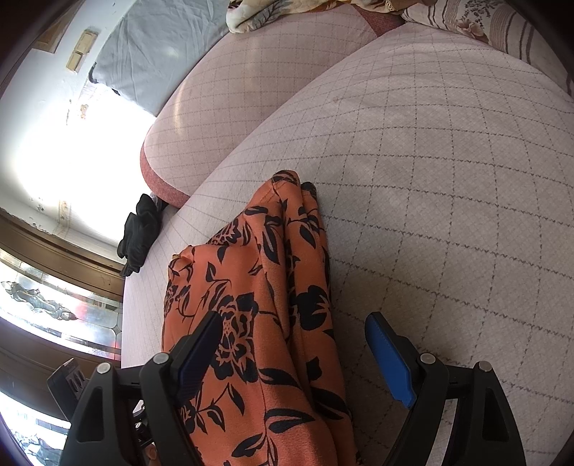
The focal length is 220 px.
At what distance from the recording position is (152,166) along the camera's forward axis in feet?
1.583

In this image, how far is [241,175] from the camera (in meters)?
0.335

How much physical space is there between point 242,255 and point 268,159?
0.181 metres

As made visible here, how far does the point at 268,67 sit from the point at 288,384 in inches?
19.42

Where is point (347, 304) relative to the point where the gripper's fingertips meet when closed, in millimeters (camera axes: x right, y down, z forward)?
(40, 2, 24)

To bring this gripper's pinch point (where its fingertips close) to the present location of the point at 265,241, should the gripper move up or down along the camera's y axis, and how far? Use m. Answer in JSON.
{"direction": "up", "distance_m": 0.043}

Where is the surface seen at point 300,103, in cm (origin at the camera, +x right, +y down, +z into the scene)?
(1.6, -25.1, 31.2)

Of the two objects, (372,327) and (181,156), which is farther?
(181,156)

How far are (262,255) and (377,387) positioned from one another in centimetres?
11.6

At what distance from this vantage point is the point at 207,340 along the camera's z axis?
92 mm

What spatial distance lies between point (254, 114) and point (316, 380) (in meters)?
0.488

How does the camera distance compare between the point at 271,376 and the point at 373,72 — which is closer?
the point at 271,376

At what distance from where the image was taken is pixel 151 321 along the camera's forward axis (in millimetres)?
415

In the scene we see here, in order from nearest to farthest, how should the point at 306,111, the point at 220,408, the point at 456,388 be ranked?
the point at 456,388
the point at 220,408
the point at 306,111

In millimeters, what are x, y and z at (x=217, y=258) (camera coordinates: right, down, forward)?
(-70, 7, 203)

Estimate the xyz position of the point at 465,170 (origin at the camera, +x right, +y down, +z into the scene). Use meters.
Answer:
(0.128, -0.060, 0.115)

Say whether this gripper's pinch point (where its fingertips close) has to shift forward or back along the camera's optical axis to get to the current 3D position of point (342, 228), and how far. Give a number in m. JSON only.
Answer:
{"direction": "forward", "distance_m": 0.050}

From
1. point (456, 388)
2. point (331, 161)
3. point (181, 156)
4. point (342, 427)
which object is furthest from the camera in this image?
point (181, 156)

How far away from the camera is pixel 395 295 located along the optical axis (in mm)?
131

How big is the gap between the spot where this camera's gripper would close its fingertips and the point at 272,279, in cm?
2.3

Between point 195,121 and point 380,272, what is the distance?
49.1 cm

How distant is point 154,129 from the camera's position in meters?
0.448

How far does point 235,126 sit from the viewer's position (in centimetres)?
42.5

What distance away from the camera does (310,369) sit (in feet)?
0.348

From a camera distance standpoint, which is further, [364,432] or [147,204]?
[147,204]

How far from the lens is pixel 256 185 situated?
29.3cm

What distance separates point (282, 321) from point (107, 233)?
4.550 ft
